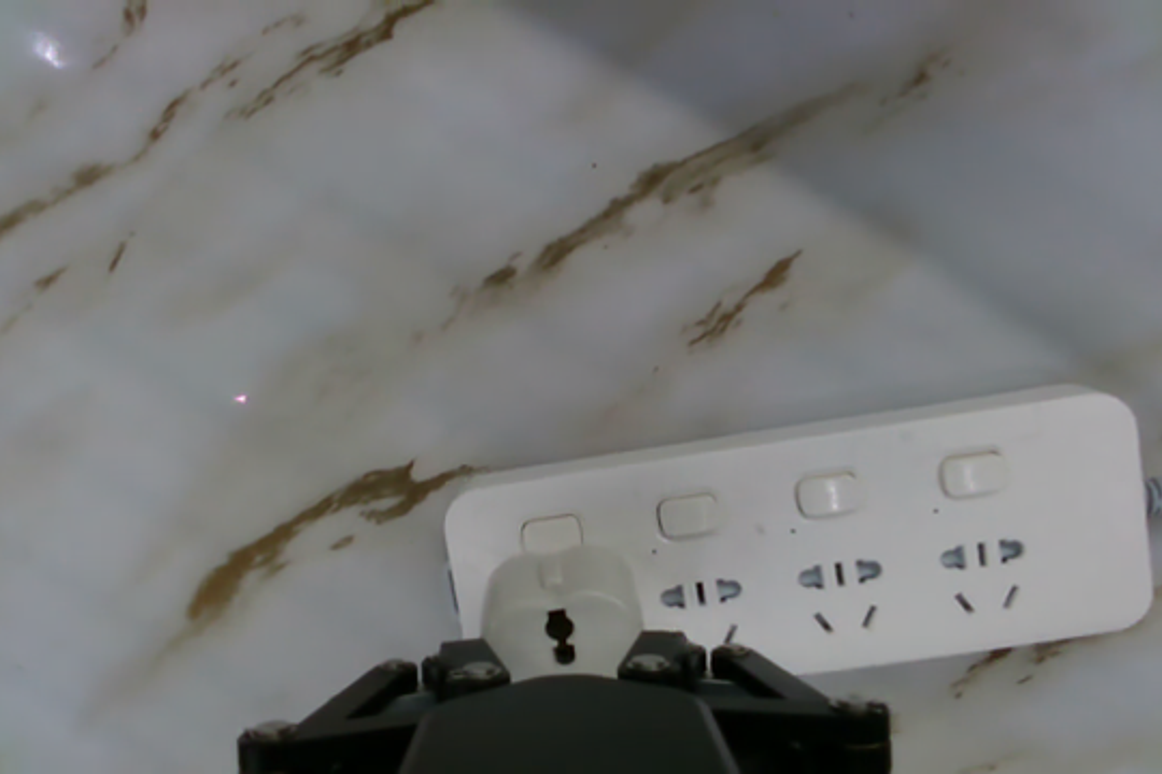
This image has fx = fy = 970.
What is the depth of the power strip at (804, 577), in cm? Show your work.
Physical size ≈ 7.4 cm
Opposite edges: (783, 431), (819, 672)
Size in pixels = √((819 − 783)² + (672 − 431)²) = 244 px
Distance = focal length × physical size ÷ size in pixels = 970 × 7.4 ÷ 244 = 29.4 cm
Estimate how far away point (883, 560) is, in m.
0.292
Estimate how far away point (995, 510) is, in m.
0.288
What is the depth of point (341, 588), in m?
0.332
